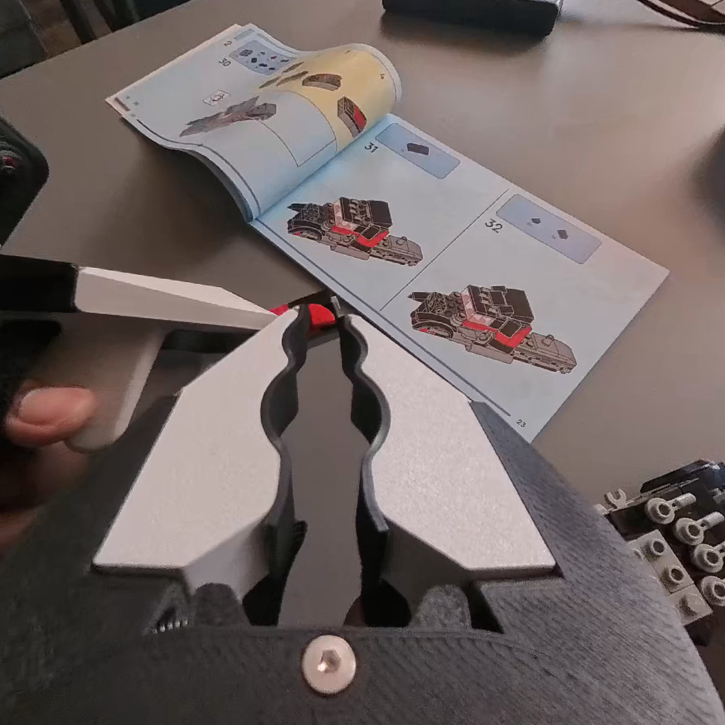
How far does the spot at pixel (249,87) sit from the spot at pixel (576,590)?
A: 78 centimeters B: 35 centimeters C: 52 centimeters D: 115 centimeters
B: 35 centimeters
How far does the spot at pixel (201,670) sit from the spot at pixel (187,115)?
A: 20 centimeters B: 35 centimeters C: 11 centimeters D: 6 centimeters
B: 35 centimeters
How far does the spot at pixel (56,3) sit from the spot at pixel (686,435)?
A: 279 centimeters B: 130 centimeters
A: 279 centimeters
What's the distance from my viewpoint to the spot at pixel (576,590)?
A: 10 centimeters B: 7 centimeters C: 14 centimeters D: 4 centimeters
B: 7 centimeters
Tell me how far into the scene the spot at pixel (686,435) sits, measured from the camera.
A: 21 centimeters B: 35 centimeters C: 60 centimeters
A: 21 centimeters
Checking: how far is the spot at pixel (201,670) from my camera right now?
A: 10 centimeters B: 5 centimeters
B: 5 centimeters
